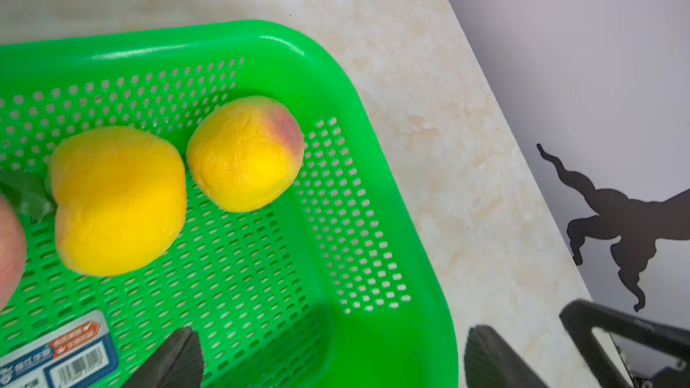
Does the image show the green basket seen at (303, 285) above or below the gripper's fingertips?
above

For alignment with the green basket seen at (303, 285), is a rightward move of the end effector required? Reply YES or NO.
NO

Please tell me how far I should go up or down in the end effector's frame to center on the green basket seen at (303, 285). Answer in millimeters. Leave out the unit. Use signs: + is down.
141

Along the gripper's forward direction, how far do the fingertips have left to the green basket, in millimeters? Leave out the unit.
153

